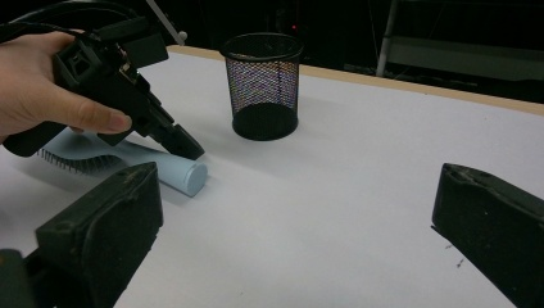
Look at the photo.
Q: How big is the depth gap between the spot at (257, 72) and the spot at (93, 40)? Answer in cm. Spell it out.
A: Seven centimetres.
